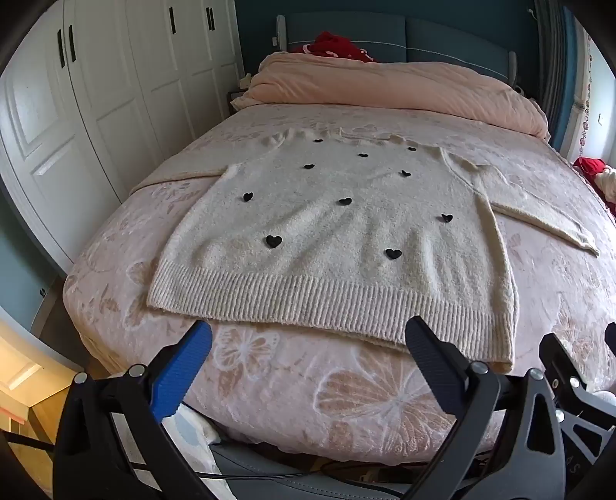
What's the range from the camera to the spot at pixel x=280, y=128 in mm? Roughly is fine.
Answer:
Its depth is about 624 millimeters.
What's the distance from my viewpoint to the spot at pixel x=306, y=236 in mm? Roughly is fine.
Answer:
Around 299 millimeters.
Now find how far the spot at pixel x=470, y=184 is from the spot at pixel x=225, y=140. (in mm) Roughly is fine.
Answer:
Looks like 623 millimeters.
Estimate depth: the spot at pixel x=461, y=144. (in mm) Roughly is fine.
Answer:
Roughly 545 millimeters.
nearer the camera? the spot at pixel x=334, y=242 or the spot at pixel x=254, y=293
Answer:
Pretty sure it's the spot at pixel x=254, y=293.
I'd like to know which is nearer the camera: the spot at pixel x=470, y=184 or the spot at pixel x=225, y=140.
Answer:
The spot at pixel x=470, y=184 is nearer the lens.
